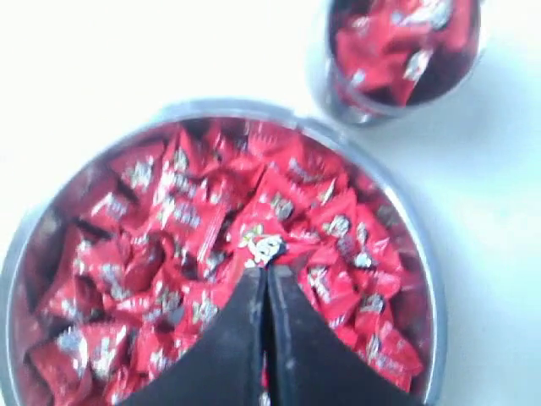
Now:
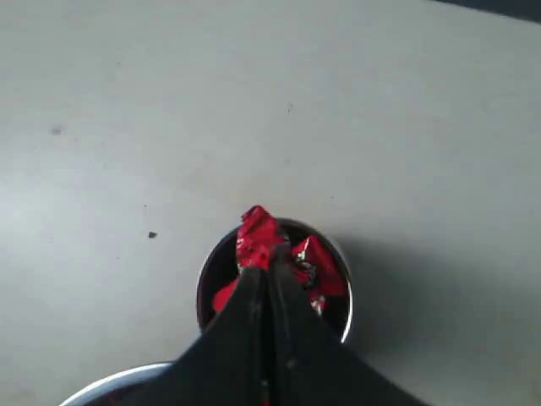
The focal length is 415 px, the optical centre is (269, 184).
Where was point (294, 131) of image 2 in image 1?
out of view
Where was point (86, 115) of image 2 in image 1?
out of view
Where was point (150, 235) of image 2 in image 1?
out of view
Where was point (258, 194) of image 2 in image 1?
out of view
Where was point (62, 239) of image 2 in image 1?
out of view
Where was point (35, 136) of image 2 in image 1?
out of view
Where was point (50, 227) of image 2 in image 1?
out of view
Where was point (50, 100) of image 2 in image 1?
out of view
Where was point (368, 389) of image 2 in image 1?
on the gripper
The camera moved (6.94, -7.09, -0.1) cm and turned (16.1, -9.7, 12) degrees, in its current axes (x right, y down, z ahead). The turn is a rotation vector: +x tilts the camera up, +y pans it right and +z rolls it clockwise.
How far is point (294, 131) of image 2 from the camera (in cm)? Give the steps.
Match in image 1: out of view, so can't triangulate
Estimated depth ≈ 26.8 cm
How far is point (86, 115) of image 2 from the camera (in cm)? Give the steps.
Match in image 1: out of view, so can't triangulate
Estimated depth ≈ 29.9 cm
